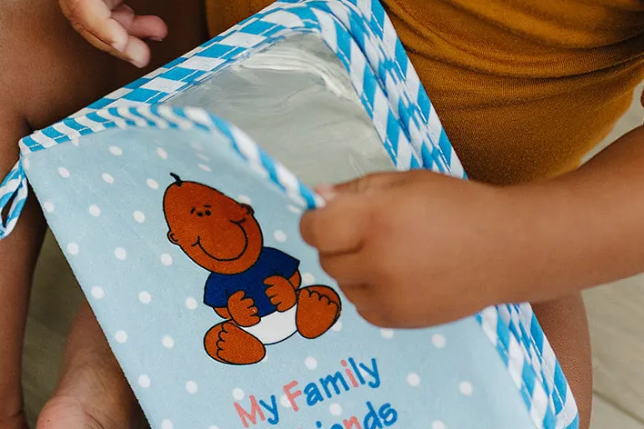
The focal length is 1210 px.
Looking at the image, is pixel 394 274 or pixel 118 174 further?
pixel 118 174

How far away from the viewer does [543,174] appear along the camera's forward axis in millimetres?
654

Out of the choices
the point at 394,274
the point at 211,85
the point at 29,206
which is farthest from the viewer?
the point at 29,206

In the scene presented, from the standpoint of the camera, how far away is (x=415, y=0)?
570 millimetres

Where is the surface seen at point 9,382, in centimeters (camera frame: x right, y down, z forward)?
(-17, 9, 63)

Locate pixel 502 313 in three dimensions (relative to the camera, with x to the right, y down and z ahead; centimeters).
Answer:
(7, 4, 51)

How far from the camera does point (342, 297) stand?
527mm

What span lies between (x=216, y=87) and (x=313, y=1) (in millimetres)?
56

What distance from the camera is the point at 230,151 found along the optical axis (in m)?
0.42

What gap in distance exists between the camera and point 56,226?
559mm

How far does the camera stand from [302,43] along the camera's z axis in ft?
1.69

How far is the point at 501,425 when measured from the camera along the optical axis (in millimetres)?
505

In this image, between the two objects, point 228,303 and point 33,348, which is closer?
point 228,303

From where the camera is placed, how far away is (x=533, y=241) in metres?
0.47

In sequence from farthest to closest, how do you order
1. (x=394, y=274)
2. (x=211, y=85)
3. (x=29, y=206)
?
(x=29, y=206) > (x=211, y=85) > (x=394, y=274)

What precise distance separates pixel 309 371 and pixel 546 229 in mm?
133

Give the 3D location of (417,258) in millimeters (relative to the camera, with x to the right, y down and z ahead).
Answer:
(34, 16, 445)

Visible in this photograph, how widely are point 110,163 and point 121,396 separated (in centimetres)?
16

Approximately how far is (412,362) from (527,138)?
156 millimetres

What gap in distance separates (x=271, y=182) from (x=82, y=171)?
0.16 meters

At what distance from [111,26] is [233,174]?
0.14 meters

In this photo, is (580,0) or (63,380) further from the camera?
(63,380)

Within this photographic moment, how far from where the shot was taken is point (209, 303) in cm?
55
